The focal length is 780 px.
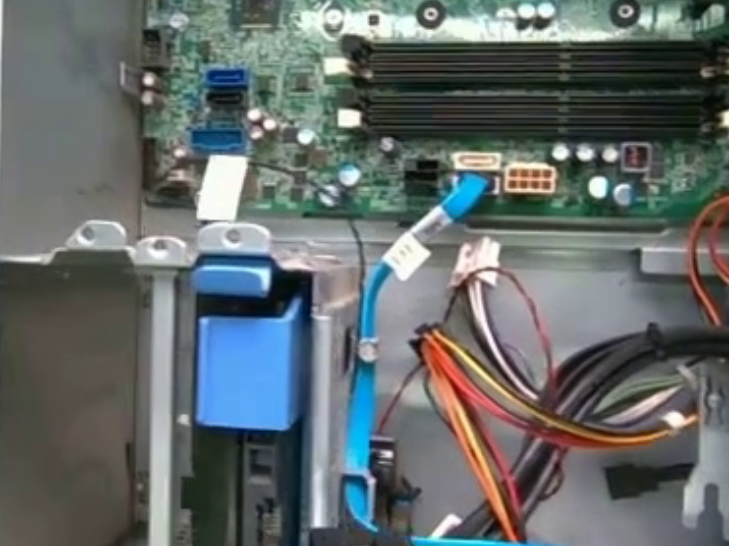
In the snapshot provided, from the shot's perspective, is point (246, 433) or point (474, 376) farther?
point (474, 376)

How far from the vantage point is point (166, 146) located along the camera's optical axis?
12.76 inches

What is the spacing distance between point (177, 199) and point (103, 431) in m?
0.100

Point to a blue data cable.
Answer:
(364, 378)

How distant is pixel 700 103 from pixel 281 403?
0.699 ft

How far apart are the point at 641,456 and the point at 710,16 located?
176 millimetres

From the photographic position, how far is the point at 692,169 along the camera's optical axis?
0.311 m

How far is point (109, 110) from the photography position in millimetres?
298

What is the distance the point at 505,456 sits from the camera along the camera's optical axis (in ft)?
1.006

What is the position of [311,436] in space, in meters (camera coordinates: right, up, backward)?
(-0.013, -0.040, -0.192)

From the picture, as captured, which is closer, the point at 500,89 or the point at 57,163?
the point at 57,163

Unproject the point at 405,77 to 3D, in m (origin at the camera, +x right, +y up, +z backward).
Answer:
(0.016, 0.078, -0.312)

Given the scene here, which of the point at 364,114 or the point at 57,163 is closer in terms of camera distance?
the point at 57,163

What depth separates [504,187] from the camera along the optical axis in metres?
0.313

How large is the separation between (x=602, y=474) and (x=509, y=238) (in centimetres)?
10.5

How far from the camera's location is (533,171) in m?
0.307

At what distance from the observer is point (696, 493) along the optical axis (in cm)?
27.1

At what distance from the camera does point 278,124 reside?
1.049 feet
